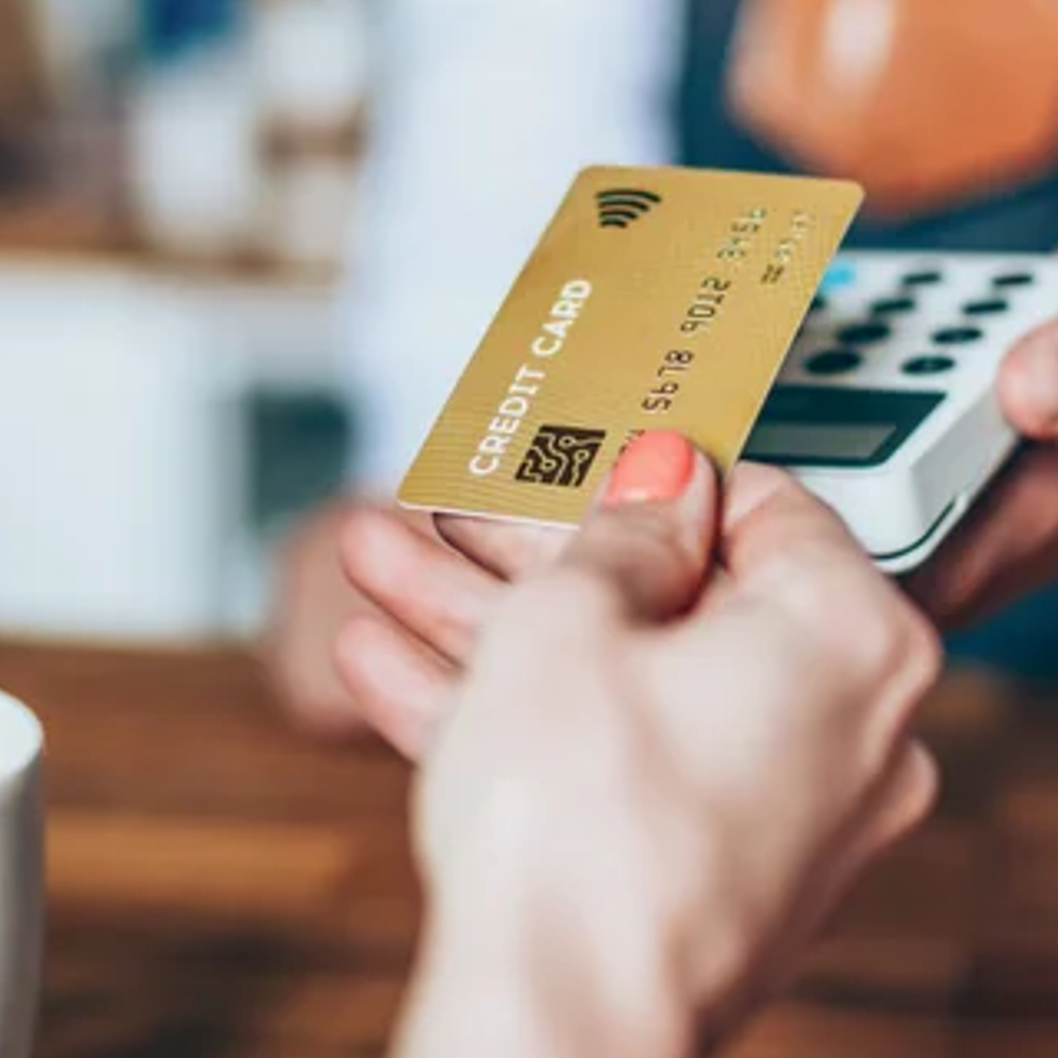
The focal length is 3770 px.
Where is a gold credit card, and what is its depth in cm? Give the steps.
Pixel: (633, 335)
Opposite edges: (418, 507), (844, 180)
Apparent size = sqrt((844 - 418)^2 + (507 - 180)^2) = 537 px
Real size ≈ 9.9 cm
Distance = focal length * real size / apparent size = 3770 * 9.9 / 537 = 69.5 cm
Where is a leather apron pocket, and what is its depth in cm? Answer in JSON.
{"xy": [920, 54], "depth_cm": 115.1}
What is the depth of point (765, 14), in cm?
118.3
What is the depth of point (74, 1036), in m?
0.769
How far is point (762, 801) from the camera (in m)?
0.585
